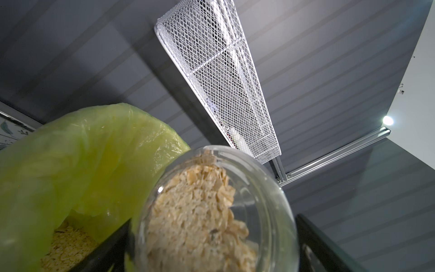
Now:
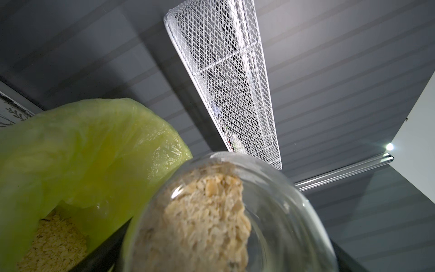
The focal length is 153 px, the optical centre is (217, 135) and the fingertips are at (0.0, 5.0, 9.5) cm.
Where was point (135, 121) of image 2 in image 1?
[132, 124]
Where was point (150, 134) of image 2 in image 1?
[149, 136]
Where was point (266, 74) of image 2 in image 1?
[253, 66]
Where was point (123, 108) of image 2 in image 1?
[119, 113]
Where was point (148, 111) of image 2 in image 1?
[144, 113]
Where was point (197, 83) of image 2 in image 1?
[191, 83]
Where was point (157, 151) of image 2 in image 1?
[158, 151]
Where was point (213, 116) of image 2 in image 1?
[210, 112]
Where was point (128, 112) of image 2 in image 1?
[125, 115]
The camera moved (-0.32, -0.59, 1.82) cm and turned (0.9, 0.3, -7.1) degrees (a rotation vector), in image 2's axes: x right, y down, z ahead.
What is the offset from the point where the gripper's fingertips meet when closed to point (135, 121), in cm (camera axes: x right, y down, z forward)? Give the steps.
In image 1: (132, 124)
Lens distortion: small
Without the rotation = (132, 124) rotated by (-0.9, -0.3, 7.1) degrees = (133, 116)
Shift in y = 116 − 121 = -5 px, too small to triangulate
Depth by eye ≈ 18.4 cm
Right of the camera = (x − centre x) × depth / focal length = (135 − 217) × 18.4 / 153 = -9.9 cm
Down from the camera = (y − centre y) × depth / focal length = (121 − 135) × 18.4 / 153 = -1.7 cm
Offset = (right, down, depth) − fingertips = (-9.9, -1.7, 18.4) − (0.0, 5.0, 9.5) = (-9.9, -6.7, 8.9) cm
Between the fingers? no
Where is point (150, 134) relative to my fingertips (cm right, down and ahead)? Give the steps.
In image 1: (149, 136)
Lens distortion: small
Without the rotation = (149, 136) rotated by (-0.9, -0.3, 7.1) degrees = (148, 130)
Shift in y = 130 − 134 = -4 px, too small to triangulate
Depth by eye ≈ 21.9 cm
Right of the camera = (x − centre x) × depth / focal length = (150 − 217) × 21.9 / 153 = -9.6 cm
Down from the camera = (y − centre y) × depth / focal length = (134 − 135) × 21.9 / 153 = -0.1 cm
Offset = (right, down, depth) − fingertips = (-9.6, -0.1, 21.9) − (0.0, 5.0, 9.5) = (-9.6, -5.1, 12.4) cm
Between the fingers? no
